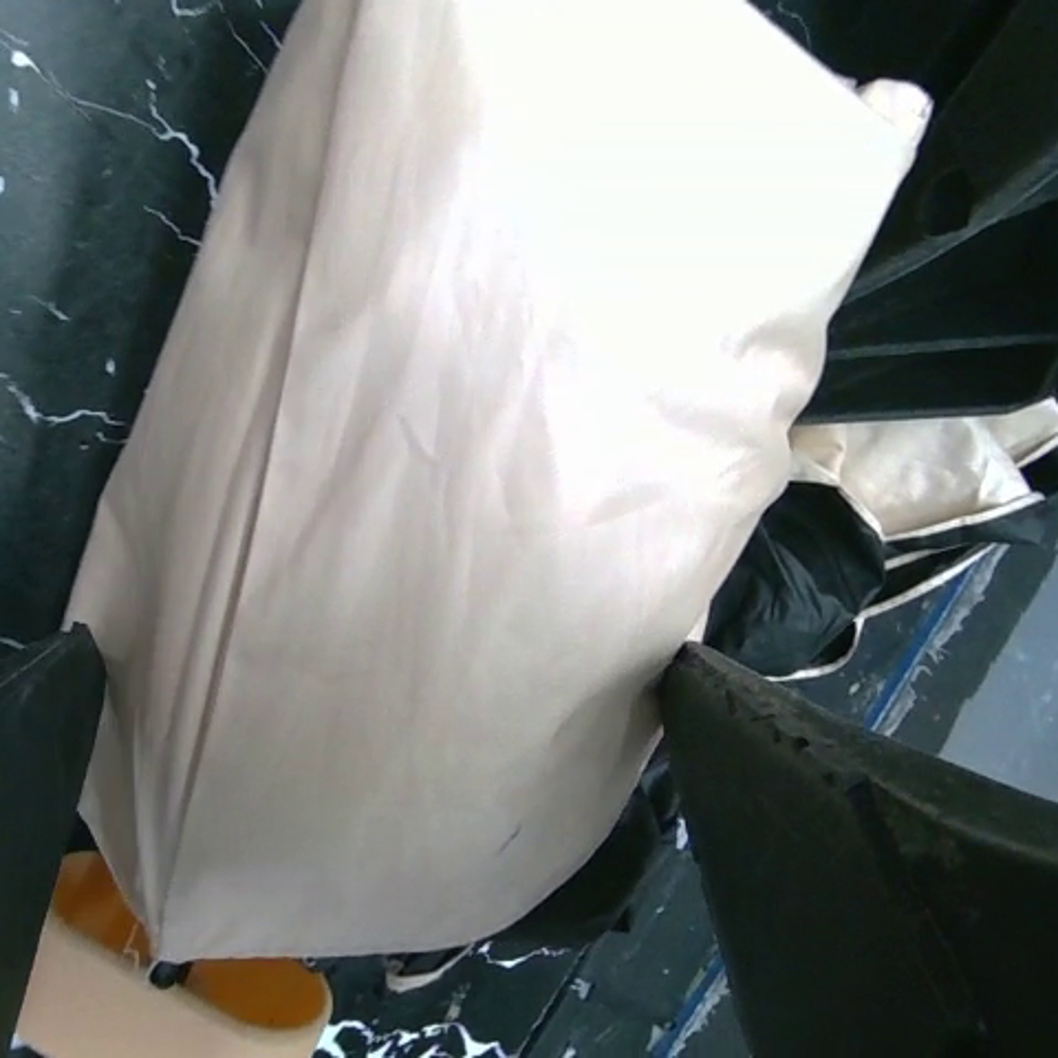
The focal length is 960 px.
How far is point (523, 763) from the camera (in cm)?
12.7
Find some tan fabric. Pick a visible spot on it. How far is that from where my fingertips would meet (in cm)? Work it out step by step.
Where the fingertips would meet: pixel (373, 652), depth ≈ 14.9 cm
Tan fabric: pixel (455, 472), depth ≈ 11.4 cm
Forward = object depth - fingertip depth = 11.4 - 14.9 = -3.5 cm
Right of the fingertips ≈ 1.0 cm
Down from the fingertips ≈ -2.5 cm
Total distance = √(forward² + right² + down²) = √((-3.5)² + 1.0² + (-2.5)²) = 4.4 cm
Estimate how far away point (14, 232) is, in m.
0.137
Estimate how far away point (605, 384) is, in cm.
11.3
